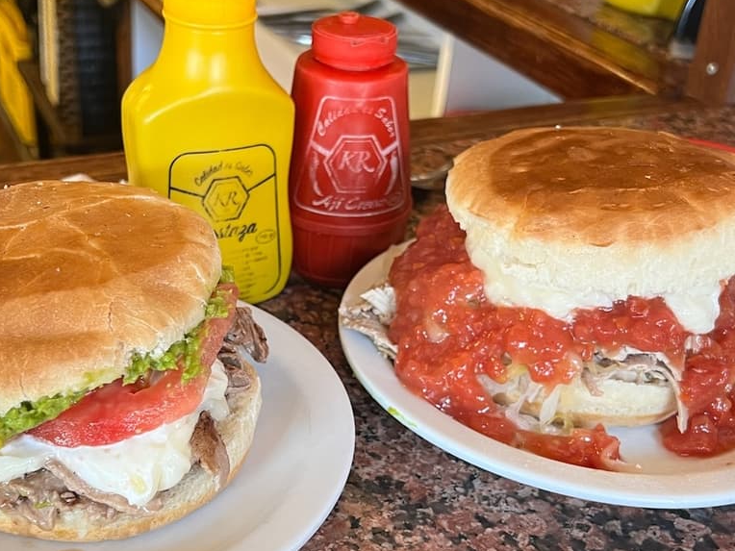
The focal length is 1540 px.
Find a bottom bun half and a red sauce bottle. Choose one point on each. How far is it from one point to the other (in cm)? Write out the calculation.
Bottom bun half: pixel (116, 521), depth ≈ 53.1 cm
Red sauce bottle: pixel (348, 148), depth ≈ 66.6 cm
Gap across the image ≈ 16.8 cm
Depth gap = 66.6 - 53.1 = 13.5 cm
Distance = sqrt(gap across the image^2 + depth gap^2) = sqrt(16.8^2 + 13.5^2) = 21.6 cm
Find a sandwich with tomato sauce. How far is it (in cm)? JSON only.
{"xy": [586, 292], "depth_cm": 58.8}
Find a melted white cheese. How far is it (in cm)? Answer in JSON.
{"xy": [104, 461], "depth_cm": 52.5}
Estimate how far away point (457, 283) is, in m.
0.614
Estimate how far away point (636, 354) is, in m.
0.600
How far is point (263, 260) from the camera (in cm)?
67.2
